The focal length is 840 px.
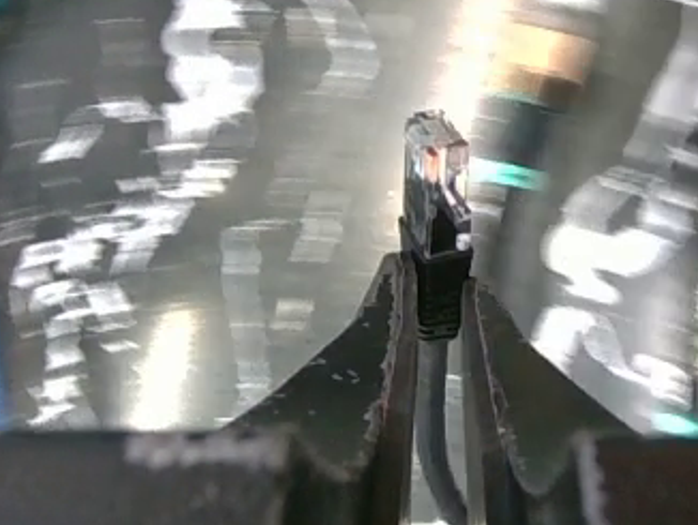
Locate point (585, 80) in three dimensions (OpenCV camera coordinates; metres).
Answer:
(0.058, -0.045, 0.198)

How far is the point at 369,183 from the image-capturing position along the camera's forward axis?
24.0 centimetres

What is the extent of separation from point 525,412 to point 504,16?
144mm

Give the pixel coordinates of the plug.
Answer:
[435,163]

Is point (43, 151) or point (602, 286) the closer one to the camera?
point (602, 286)

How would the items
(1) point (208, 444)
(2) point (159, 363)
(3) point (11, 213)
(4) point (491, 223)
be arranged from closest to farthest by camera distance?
(1) point (208, 444) → (4) point (491, 223) → (2) point (159, 363) → (3) point (11, 213)

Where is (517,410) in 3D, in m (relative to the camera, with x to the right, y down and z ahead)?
(0.017, 0.015, 0.086)

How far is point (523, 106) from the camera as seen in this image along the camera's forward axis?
8.21 inches

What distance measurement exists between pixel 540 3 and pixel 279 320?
12.9 cm

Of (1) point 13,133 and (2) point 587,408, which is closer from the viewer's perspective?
(2) point 587,408

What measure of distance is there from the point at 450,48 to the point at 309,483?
0.19 m

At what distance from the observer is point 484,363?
101mm

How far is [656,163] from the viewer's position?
0.19m

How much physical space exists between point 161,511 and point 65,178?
290 mm

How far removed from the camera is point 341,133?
0.24m

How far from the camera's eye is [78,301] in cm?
32.1

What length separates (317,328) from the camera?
0.26 m

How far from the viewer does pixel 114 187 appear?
11.62 inches
